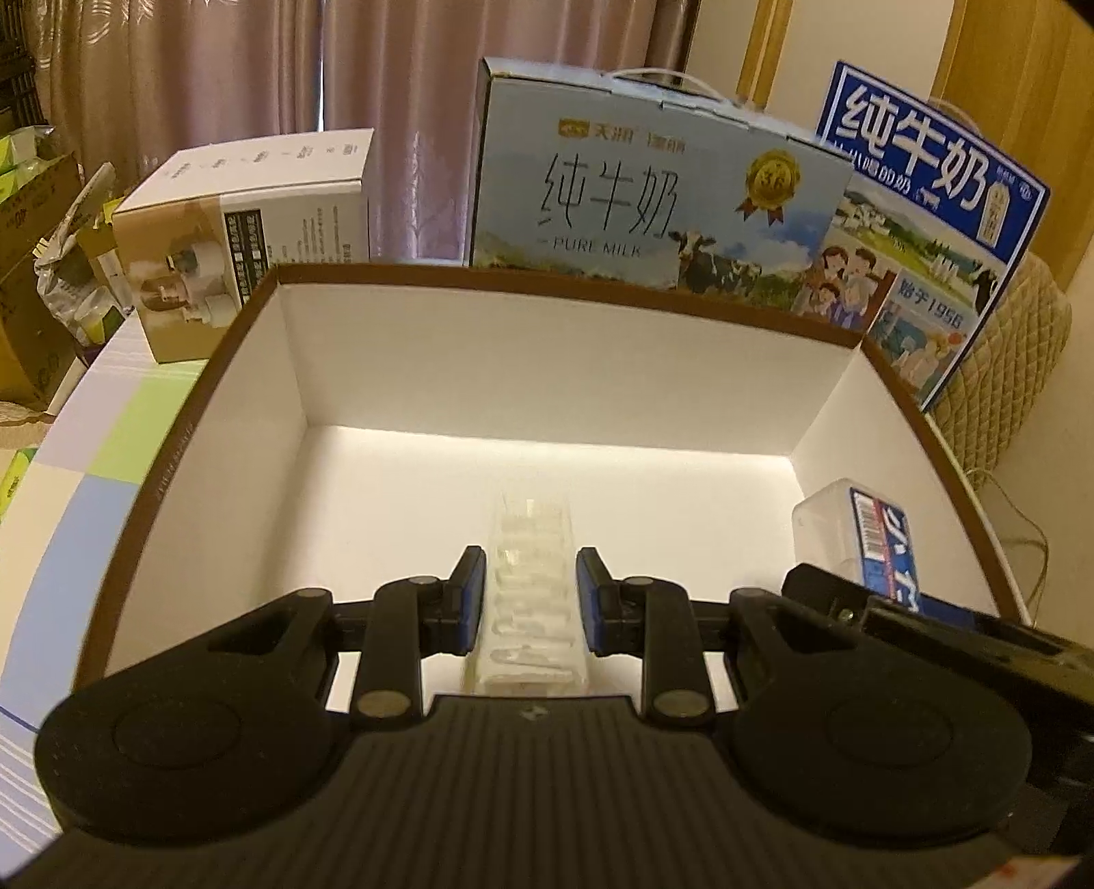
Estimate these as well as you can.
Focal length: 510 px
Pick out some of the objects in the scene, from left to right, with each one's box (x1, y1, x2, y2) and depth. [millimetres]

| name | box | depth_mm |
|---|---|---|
| white open box | [77, 265, 1024, 685] | 307 |
| white brown cardboard box | [113, 129, 376, 363] | 258 |
| pink curtain | [323, 0, 689, 258] | 940 |
| clear plastic container | [464, 498, 590, 697] | 114 |
| blue milk carton box | [468, 59, 853, 310] | 288 |
| clear plastic container | [792, 478, 920, 612] | 155 |
| blue milk carton box | [794, 62, 1050, 409] | 317 |

